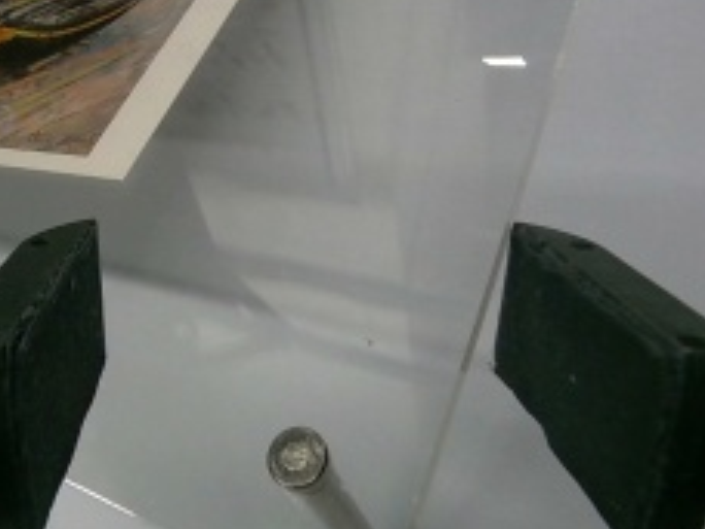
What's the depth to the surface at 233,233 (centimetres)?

17.8 cm.

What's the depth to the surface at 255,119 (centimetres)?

18.9 cm.

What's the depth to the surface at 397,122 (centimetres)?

17.4 cm.

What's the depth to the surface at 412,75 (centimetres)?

17.8 cm.

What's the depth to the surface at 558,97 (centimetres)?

16.3 cm.

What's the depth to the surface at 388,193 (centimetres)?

16.8 cm.

